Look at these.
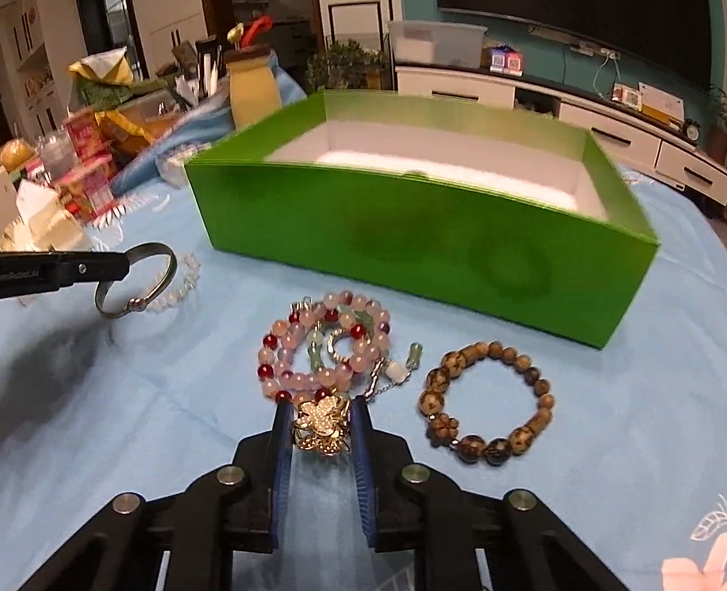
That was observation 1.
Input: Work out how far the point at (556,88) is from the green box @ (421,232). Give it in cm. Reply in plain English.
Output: A string stretched from the point at (556,88) to the green box @ (421,232) would measure 178.4 centimetres.
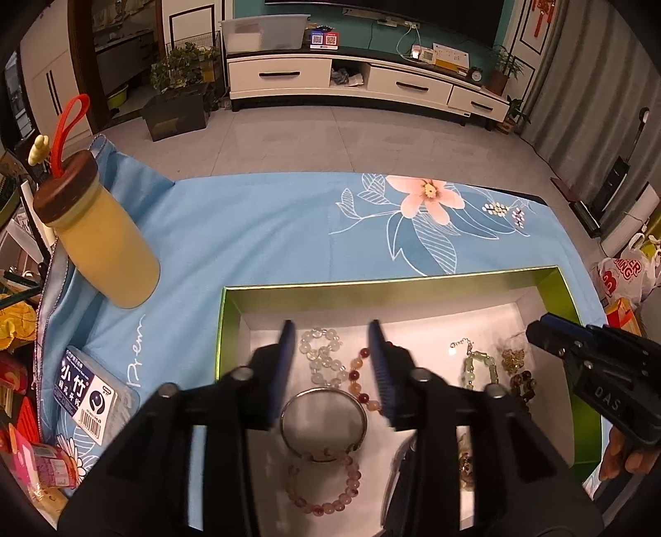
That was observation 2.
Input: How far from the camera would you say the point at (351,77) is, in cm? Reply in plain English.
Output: The image puts the point at (351,77) at a depth of 130.8 centimetres.
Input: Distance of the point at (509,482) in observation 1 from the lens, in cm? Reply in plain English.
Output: The estimated depth of the point at (509,482) in observation 1 from the camera is 12.2 centimetres.
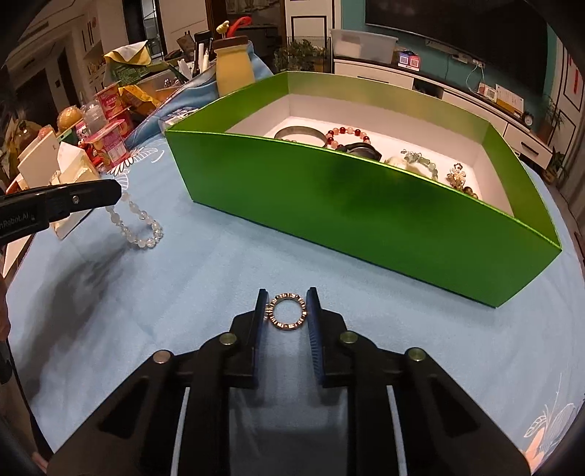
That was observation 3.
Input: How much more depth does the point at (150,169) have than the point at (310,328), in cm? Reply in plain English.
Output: The point at (150,169) sits deeper in the scene than the point at (310,328), by 13.2 centimetres.
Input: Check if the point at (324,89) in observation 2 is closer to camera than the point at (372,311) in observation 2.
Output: No
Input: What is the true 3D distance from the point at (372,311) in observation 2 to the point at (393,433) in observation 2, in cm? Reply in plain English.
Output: The direct distance between the point at (372,311) in observation 2 and the point at (393,433) in observation 2 works out to 9.7 centimetres.
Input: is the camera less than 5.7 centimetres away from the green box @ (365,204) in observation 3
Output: No
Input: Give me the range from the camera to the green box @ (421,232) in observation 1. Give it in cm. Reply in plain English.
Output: Relative to the camera, the green box @ (421,232) in observation 1 sits at a depth of 17.1 centimetres.
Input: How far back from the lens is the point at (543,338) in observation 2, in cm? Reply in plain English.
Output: Measured from the camera, the point at (543,338) in observation 2 is 13.1 centimetres away.
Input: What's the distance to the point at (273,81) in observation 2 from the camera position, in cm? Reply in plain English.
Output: Relative to the camera, the point at (273,81) in observation 2 sits at a depth of 119.2 centimetres.
